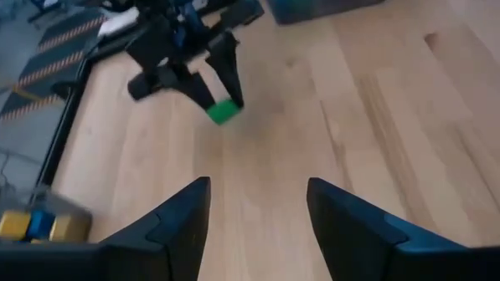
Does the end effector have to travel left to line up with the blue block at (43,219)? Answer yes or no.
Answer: Yes.
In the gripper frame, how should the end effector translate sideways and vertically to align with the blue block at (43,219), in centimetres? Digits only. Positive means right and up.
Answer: -30.7, -19.3
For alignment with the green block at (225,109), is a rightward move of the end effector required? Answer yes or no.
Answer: No.
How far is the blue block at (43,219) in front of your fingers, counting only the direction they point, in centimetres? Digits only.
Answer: 25.5
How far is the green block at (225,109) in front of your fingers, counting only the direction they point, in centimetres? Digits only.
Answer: 22.5
